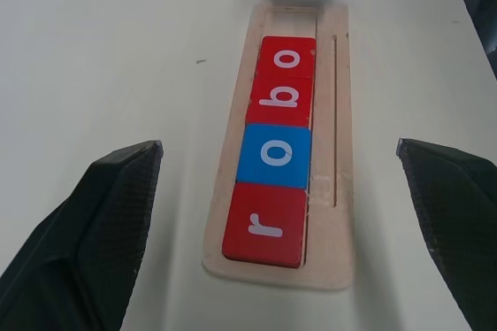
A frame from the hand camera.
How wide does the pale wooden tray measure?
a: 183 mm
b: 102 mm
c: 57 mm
c
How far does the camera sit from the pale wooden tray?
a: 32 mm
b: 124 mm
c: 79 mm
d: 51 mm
b
